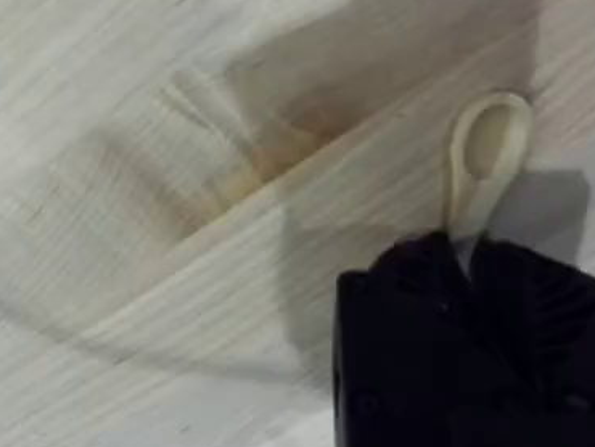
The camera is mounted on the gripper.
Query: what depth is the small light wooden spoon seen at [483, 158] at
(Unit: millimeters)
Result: Somewhere near 193 millimeters.
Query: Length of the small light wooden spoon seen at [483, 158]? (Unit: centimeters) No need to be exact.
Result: 5 centimeters, roughly.
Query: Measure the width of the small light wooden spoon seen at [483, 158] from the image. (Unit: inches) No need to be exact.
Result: Around 1 inch, I'd say.
